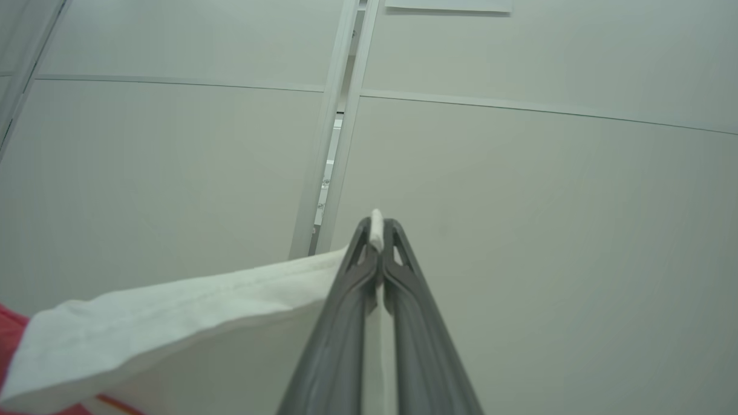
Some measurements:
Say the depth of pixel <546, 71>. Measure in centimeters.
57.7 cm

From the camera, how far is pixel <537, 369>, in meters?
0.509 m

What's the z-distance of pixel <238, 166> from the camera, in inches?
24.0 in

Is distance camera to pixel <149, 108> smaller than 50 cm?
no

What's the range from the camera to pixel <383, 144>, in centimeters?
58.9 cm

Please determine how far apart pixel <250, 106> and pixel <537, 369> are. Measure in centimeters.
74.8 cm

